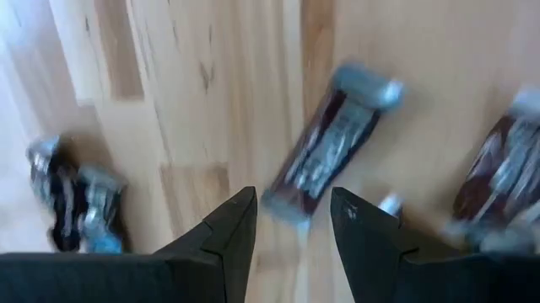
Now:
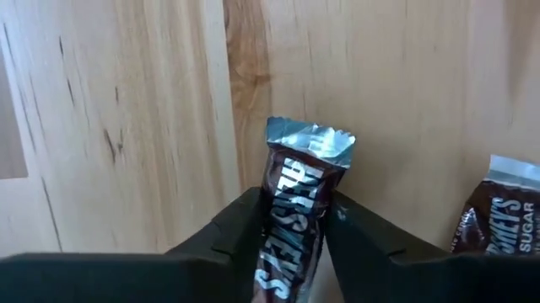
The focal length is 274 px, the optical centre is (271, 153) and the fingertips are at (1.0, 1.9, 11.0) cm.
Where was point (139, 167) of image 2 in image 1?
[225, 93]
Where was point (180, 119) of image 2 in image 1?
[258, 58]
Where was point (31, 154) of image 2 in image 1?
[146, 80]
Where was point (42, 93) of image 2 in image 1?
[153, 31]
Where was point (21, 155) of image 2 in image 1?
[139, 80]
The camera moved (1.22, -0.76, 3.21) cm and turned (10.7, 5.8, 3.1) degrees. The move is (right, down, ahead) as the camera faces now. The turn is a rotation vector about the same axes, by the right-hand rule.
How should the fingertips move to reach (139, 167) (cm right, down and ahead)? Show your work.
Same point in image 1: (225, 93)
Lens distortion: small
With the camera's turn undone = (225, 93) rotated by (-10.7, -5.8, -3.1) degrees = (195, 148)
Parallax in x = 195 - 139 = 56 px
Pixels from centre = 195 - 271 = -76 px
Depth = (focal length × move right - pixels from centre × move ahead) / parallax = (274 × 1.22 - (-76) × 3.21) / 56 = (334.28 - (-243.96)) / 56 = 578.24 / 56 = 10.3 cm
Right of the camera = (x - centre x) × depth / focal length = (139 - 271) × 10.3 / 274 = -5.0 cm
Down from the camera = (y - centre y) × depth / focal length = (167 - 153) × 10.3 / 274 = 0.5 cm
Offset = (right, down, depth) - fingertips = (-5.0, 0.5, 10.3) - (1.0, 1.9, 11.0) = (-6.0, -1.4, -0.7) cm
Is that point where the fingertips would close? no
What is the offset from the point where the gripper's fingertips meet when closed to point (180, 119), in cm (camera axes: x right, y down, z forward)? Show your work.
Same point in image 1: (258, 58)
Lens distortion: small
With the camera's turn undone = (258, 58) rotated by (-10.7, -5.8, -3.1) degrees = (228, 113)
Parallax in x = 228 - 180 = 48 px
Pixels from centre = 228 - 271 = -43 px
Depth = (focal length × move right - pixels from centre × move ahead) / parallax = (274 × 1.22 - (-43) × 3.21) / 48 = (334.28 - (-138.03)) / 48 = 472.31 / 48 = 9.8 cm
Right of the camera = (x - centre x) × depth / focal length = (180 - 271) × 9.8 / 274 = -3.3 cm
Down from the camera = (y - centre y) × depth / focal length = (119 - 153) × 9.8 / 274 = -1.2 cm
Offset = (right, down, depth) - fingertips = (-3.3, -1.2, 9.8) - (1.0, 1.9, 11.0) = (-4.3, -3.1, -1.2) cm
Is that point where the fingertips would close? no
